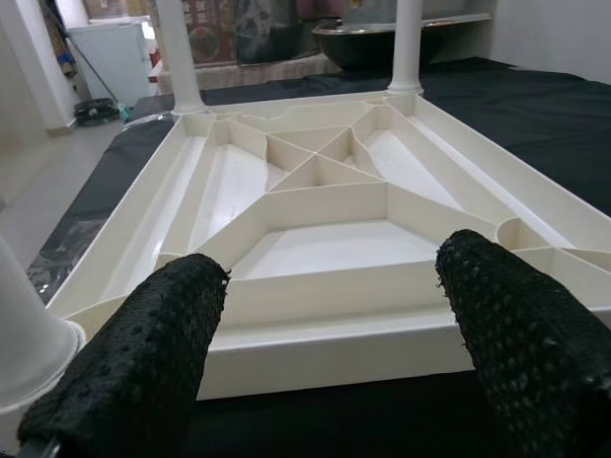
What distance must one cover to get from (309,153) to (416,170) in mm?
106

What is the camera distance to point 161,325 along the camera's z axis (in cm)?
6.8

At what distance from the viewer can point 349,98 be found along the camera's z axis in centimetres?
54.3

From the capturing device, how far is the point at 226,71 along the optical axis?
3.360 feet

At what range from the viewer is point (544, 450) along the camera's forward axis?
62 mm

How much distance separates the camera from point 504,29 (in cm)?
81.3

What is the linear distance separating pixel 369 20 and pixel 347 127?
55.0cm

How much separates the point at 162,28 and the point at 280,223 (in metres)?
0.354

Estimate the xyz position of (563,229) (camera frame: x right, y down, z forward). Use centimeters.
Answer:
(16.3, 0.0, 25.2)

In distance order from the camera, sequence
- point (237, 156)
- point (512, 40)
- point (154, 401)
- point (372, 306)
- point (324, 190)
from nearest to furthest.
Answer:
point (154, 401), point (372, 306), point (324, 190), point (237, 156), point (512, 40)

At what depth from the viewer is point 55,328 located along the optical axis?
6.18 inches

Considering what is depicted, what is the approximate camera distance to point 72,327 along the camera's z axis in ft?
0.552

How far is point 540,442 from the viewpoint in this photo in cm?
6.3

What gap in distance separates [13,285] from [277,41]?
101.3cm

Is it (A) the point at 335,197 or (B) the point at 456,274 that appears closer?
(B) the point at 456,274

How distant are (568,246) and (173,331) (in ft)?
0.815

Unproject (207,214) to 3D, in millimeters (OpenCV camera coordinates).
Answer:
(-79, -11, 326)

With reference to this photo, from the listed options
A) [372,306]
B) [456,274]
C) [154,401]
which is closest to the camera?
[154,401]

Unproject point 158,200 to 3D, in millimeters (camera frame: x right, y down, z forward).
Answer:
(-126, -24, 346)

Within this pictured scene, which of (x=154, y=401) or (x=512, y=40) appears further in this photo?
(x=512, y=40)

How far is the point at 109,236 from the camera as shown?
9.89 inches

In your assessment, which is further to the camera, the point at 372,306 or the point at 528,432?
the point at 372,306

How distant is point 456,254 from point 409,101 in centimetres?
48.4
